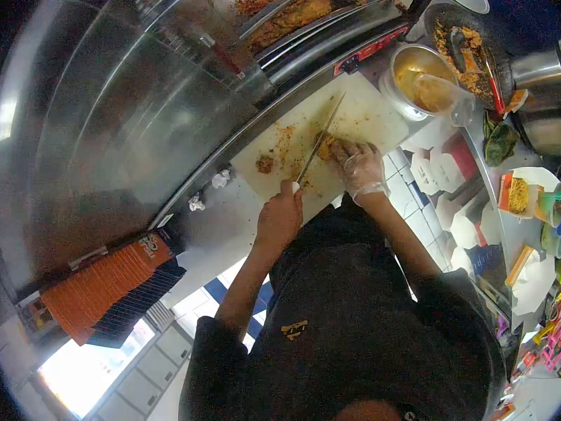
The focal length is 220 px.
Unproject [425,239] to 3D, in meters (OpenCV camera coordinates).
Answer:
(1.063, 0.213, 1.321)

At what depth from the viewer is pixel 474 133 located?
393 millimetres

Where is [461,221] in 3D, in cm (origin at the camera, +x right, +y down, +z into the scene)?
(97.6, 6.3, 86.5)

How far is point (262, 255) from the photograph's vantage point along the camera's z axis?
37.8cm

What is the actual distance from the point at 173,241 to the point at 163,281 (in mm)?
162

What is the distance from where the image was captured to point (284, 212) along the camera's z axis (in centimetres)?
40.3

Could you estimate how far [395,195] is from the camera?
1302 millimetres

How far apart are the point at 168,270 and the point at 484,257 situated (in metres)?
1.589

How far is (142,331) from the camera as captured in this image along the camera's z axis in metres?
1.452

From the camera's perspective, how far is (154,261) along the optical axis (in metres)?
0.476

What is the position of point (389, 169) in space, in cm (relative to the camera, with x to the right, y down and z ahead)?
(69.2, -26.6, 124.3)

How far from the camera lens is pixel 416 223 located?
1.322 m

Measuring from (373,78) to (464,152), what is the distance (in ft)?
2.765

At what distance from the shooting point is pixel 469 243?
2.847ft

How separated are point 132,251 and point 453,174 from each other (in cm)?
146.1

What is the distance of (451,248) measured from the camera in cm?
112.5

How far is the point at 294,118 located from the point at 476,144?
527 mm
